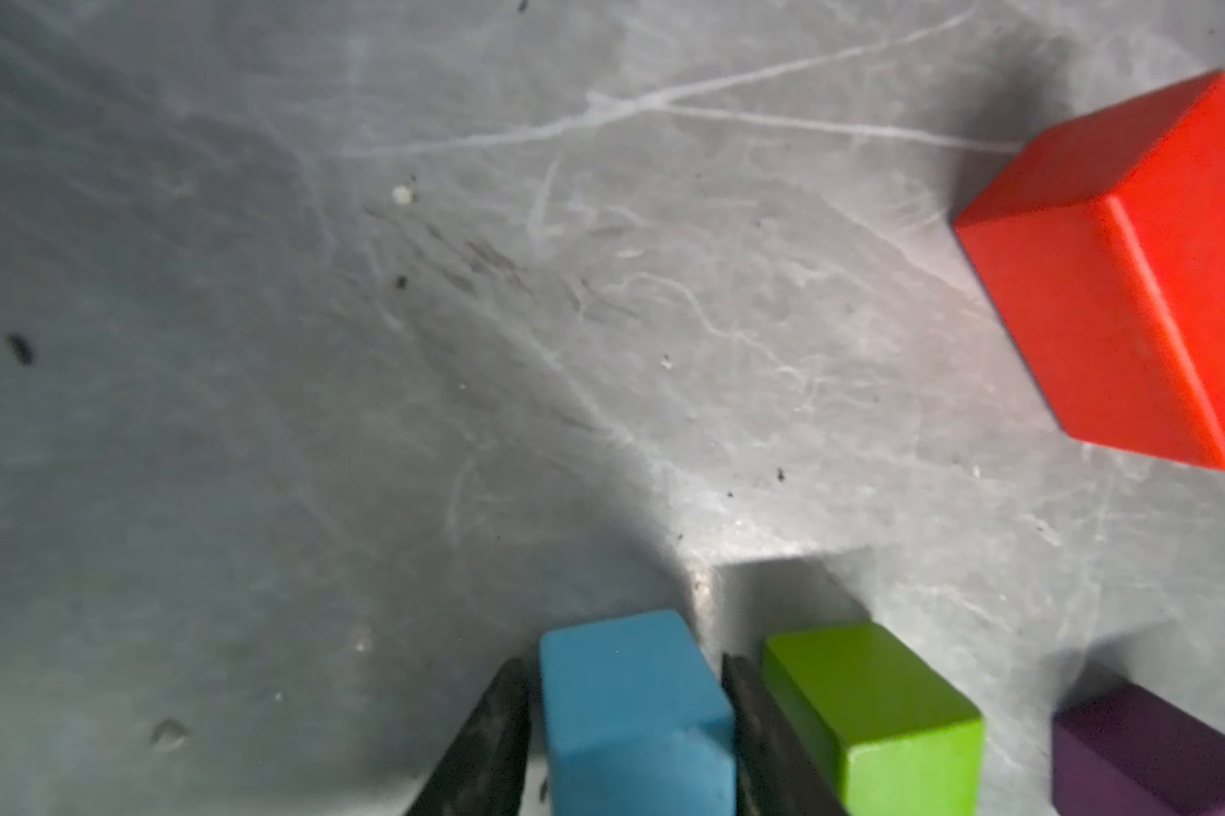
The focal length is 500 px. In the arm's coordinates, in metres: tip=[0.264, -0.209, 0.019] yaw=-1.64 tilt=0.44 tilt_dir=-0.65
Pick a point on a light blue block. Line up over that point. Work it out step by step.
Light blue block: pixel (635, 700)
Going straight down, the gripper lands at: (641, 682)
Gap right in the picture ≈ -0.005 m
Gap up in the picture ≈ 0.009 m (measured in the arm's xy plane; from this camera angle, the point appears below the landing spot)
Picture right, in the arm's axes = (cos(yaw), sin(yaw)) = (cos(-1.64), sin(-1.64)) = (-0.069, -0.998)
Picture up, in the arm's axes = (-sin(yaw), cos(yaw)) = (0.998, -0.069)
Move = gap right × picture right + gap up × picture up = -0.005 × (-0.069, -0.998) + 0.009 × (0.998, -0.069) = (0.009, 0.004) m
Goal = tip + move = (0.264, -0.209) + (0.009, 0.004) = (0.273, -0.205) m
Length of the move = √(0.009² + 0.004²) = 0.010 m
Lined up before moving (within 0.02 m)? 0.010 < 0.02, so yes
